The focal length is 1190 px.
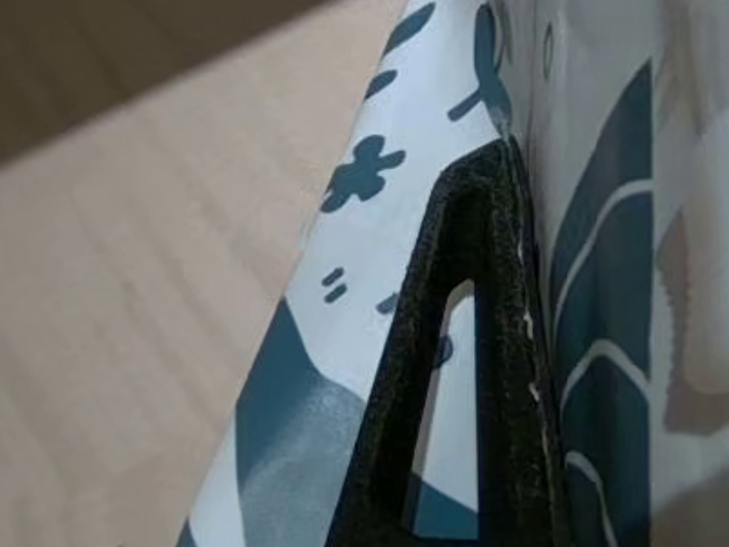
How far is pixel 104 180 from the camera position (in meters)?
0.262

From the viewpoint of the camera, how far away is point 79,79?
0.900 feet

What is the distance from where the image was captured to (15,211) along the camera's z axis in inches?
10.34

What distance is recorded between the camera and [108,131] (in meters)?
0.267

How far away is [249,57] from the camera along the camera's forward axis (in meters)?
0.269

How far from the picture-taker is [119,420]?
24.0 cm

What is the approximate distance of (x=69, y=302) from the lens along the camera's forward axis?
0.252 meters

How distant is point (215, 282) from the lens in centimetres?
24.8

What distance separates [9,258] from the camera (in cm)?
25.8
